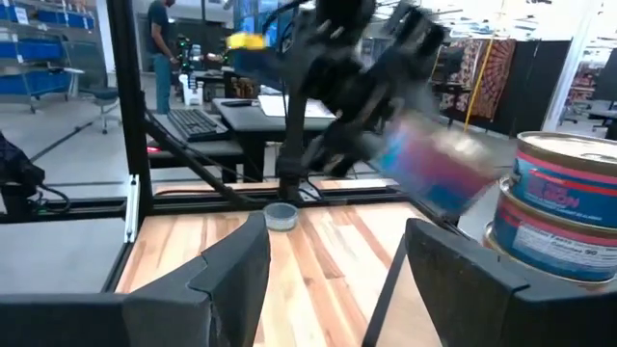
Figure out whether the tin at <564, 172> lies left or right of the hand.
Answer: From what I can see, right.
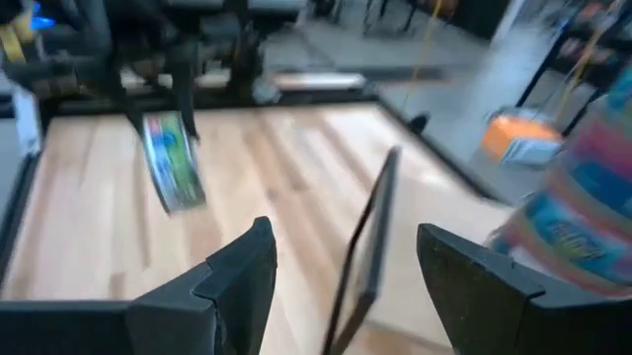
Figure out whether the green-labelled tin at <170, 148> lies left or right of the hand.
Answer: From what I can see, left.
